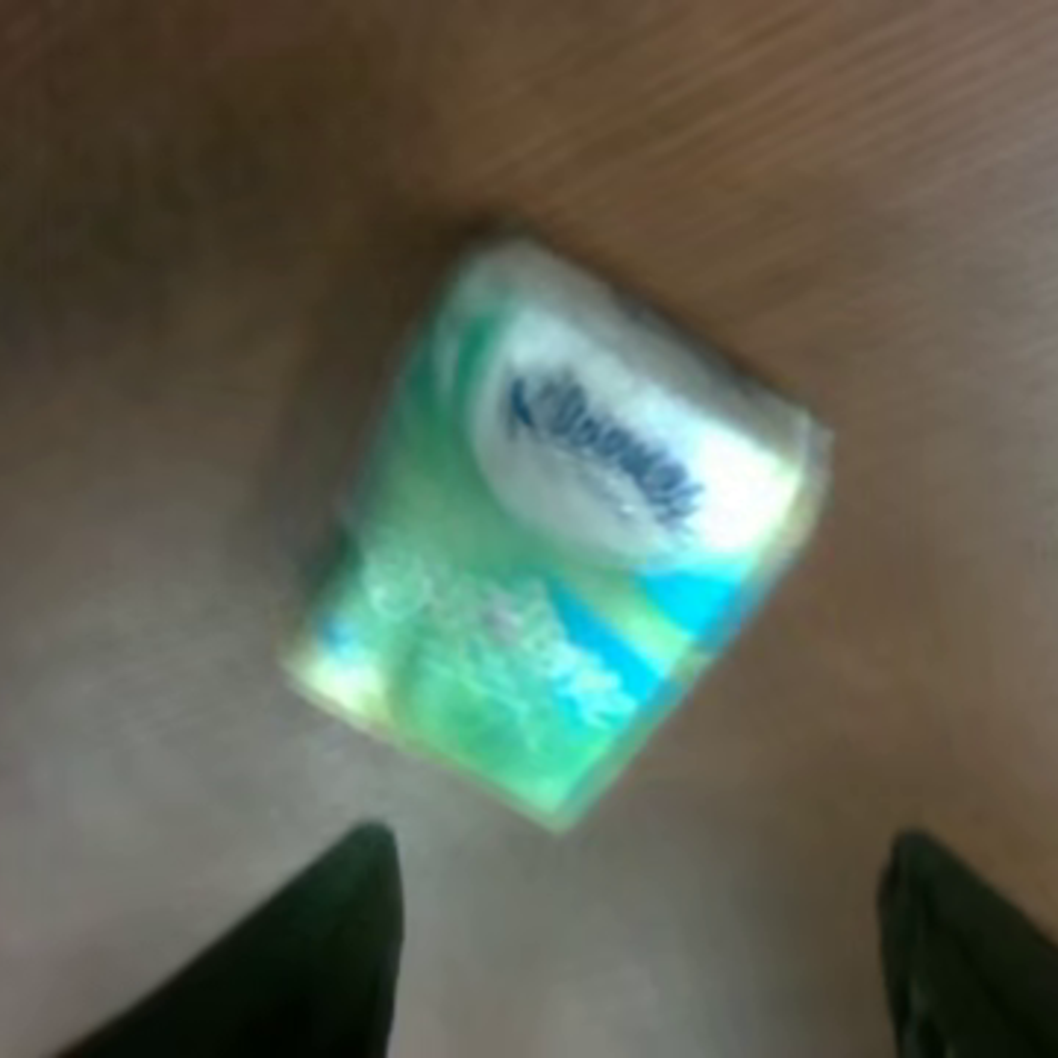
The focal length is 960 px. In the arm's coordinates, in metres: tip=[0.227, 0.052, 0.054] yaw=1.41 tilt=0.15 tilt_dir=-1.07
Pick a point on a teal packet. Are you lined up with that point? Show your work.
Teal packet: pixel (583, 509)
Spot straight below the gripper: (681, 591)
Offset right in the image ≈ -0.014 m
Offset up in the image ≈ 0.012 m
Image right, in the arm's axes = (cos(yaw), sin(yaw)) = (cos(1.41), sin(1.41)) = (0.160, 0.987)
Image up, in the arm's axes = (-sin(yaw), cos(yaw)) = (-0.987, 0.160)
Move = offset right × image right + offset up × image up = -0.014 × (0.160, 0.987) + 0.012 × (-0.987, 0.160) = (-0.014, -0.012) m
New position = tip + move = (0.227, 0.052) + (-0.014, -0.012) = (0.213, 0.040) m
Distance to move = √((-0.014)² + (-0.012)²) = 0.018 m
Lined up (within 0.02 m)? 0.018 < 0.02, so yes
